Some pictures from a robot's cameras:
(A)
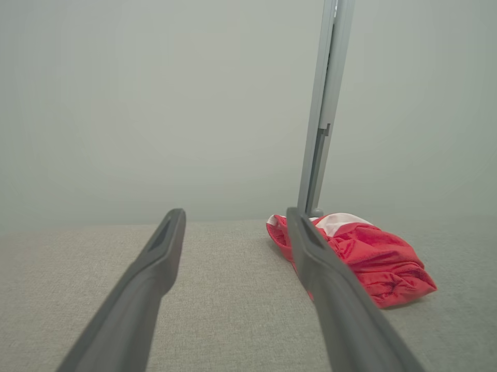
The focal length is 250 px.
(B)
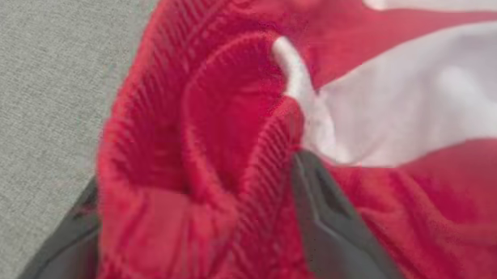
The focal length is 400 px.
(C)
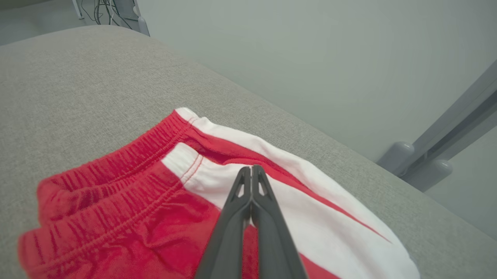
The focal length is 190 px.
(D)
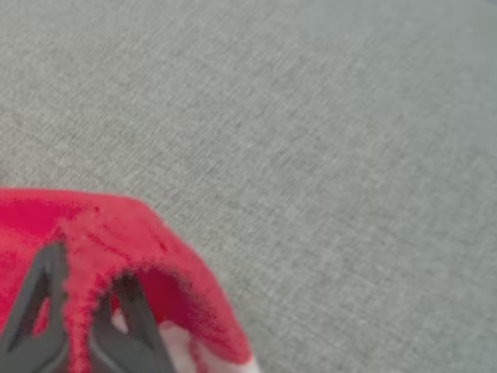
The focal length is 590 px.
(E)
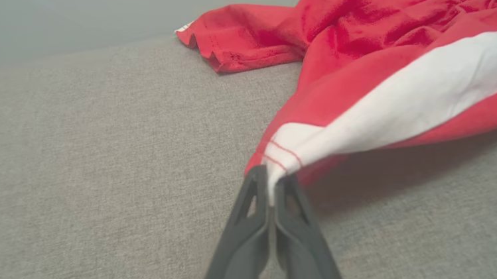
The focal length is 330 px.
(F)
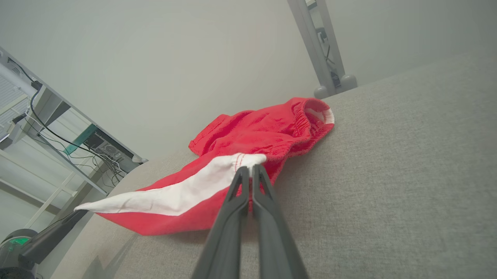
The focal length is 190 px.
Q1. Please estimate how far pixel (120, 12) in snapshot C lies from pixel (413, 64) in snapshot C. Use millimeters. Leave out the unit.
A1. 1535

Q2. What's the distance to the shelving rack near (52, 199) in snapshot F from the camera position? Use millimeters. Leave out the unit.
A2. 2127

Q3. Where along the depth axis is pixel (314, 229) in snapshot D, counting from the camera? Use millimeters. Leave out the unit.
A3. 187

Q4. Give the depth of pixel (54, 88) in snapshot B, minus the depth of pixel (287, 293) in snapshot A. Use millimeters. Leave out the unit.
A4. -96

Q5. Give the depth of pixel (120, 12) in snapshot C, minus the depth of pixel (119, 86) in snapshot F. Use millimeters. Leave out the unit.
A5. 426

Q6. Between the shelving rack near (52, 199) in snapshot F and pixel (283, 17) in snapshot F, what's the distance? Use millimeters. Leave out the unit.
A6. 3056

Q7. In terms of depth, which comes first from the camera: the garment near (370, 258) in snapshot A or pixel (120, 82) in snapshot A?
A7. garment near (370, 258) in snapshot A

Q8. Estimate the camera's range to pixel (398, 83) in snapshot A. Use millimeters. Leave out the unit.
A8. 690

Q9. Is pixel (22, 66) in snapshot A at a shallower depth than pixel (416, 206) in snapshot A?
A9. Yes.

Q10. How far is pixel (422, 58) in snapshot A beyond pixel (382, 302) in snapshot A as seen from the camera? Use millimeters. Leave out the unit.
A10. 400

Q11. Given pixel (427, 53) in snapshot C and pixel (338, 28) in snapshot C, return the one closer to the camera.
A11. pixel (427, 53) in snapshot C

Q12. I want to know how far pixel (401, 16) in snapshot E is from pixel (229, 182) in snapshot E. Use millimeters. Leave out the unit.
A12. 181

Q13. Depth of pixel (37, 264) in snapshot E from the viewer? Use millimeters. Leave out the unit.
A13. 158

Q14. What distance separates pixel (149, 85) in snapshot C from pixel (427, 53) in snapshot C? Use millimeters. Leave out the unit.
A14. 424

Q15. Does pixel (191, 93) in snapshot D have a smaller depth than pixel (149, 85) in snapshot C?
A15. Yes.

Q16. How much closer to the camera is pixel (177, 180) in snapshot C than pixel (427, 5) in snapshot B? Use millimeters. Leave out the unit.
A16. 26

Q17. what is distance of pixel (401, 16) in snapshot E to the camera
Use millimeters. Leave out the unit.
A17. 237

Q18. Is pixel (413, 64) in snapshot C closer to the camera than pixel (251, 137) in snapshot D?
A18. No.

